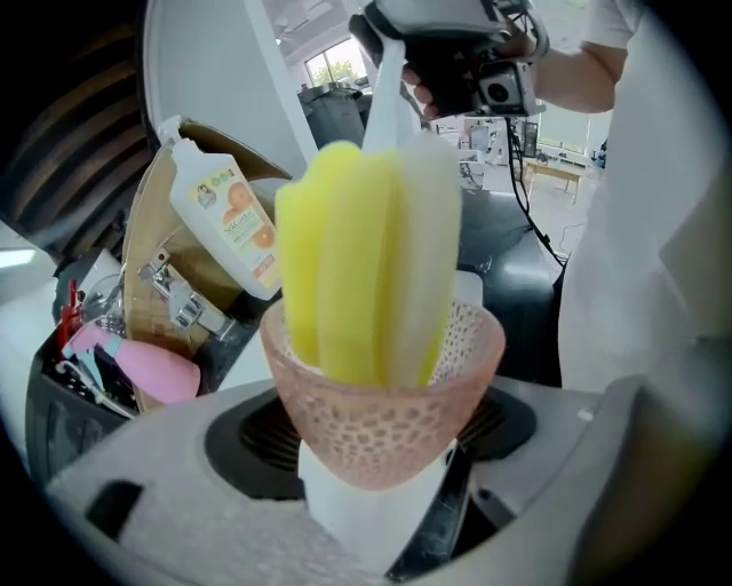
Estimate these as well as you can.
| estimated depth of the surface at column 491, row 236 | 235 mm. |
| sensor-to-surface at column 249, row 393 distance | 89 mm. |
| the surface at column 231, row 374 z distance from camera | 203 mm. |
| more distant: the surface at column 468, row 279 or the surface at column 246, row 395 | The surface at column 468, row 279. |
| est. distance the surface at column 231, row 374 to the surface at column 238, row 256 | 175 mm. |
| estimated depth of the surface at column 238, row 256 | 204 mm. |
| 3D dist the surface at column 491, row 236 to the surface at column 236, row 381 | 441 mm. |
